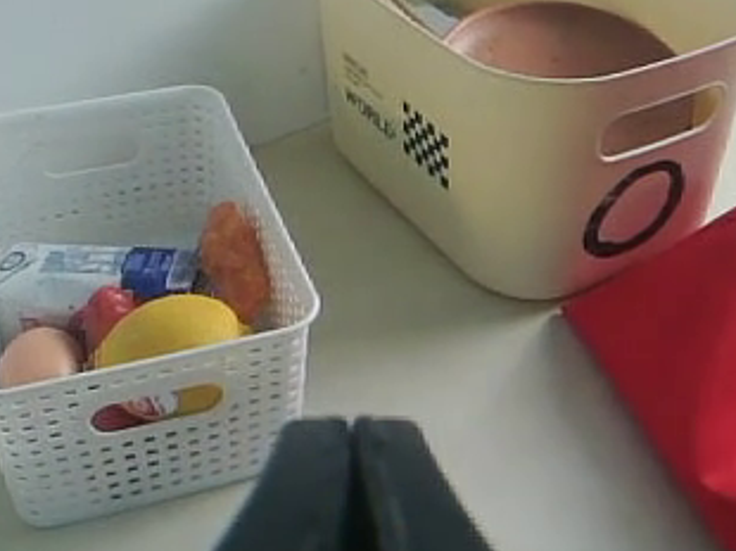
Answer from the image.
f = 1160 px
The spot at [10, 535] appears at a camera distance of 20.2 inches.
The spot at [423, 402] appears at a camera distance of 22.8 inches.
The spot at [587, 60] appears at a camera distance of 28.0 inches.
